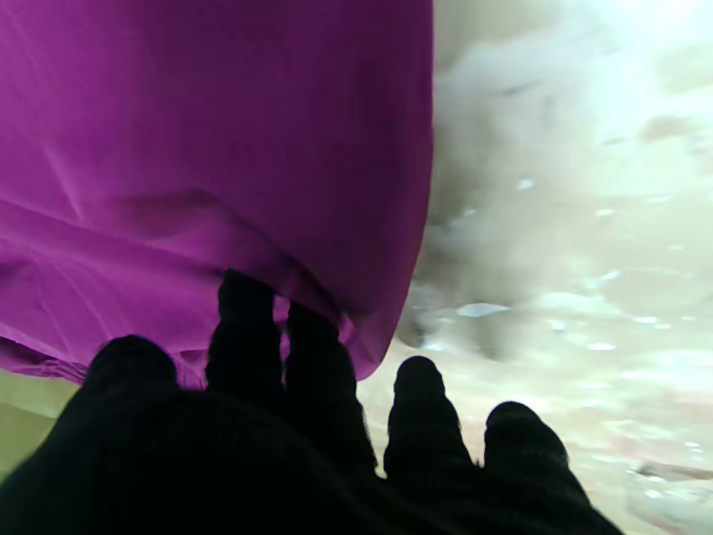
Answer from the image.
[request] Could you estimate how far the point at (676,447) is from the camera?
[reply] 205 mm
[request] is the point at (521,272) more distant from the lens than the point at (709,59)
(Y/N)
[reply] Y
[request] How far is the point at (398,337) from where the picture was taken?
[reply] 182 mm
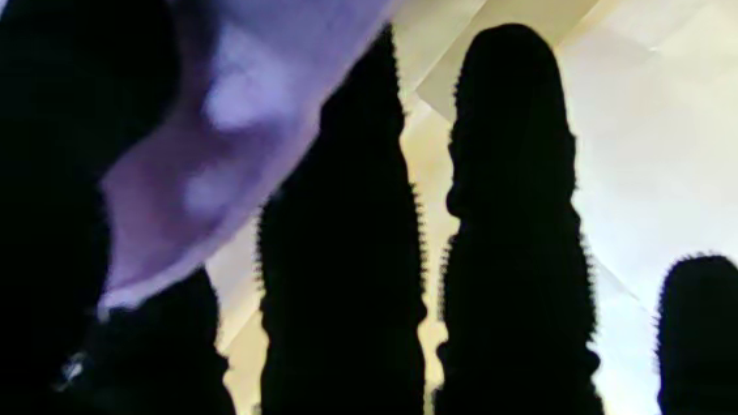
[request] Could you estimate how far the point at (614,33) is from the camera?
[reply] 520 mm
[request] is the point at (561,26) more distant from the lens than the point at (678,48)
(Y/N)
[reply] N
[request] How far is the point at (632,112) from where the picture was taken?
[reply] 503 mm
